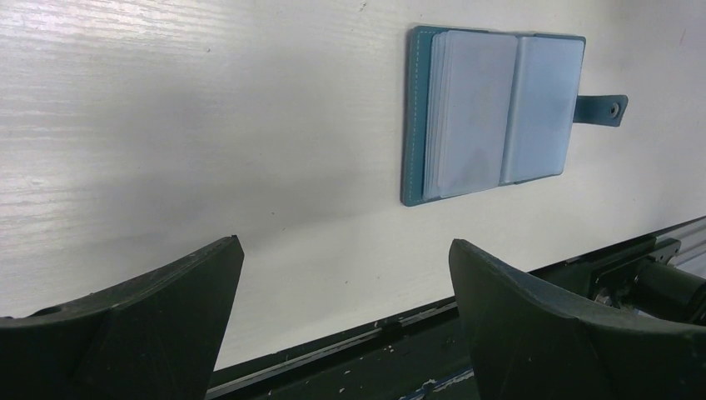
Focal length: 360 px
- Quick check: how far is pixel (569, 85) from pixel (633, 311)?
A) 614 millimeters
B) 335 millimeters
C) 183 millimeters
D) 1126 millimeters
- B
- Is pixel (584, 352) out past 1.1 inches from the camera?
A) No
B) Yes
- B
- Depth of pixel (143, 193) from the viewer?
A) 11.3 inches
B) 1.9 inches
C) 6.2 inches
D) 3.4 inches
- C
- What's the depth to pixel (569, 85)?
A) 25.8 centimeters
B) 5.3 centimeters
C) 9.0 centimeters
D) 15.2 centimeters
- A
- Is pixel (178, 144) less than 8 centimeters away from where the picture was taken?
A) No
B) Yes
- A
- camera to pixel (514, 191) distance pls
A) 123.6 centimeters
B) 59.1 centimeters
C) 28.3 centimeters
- C
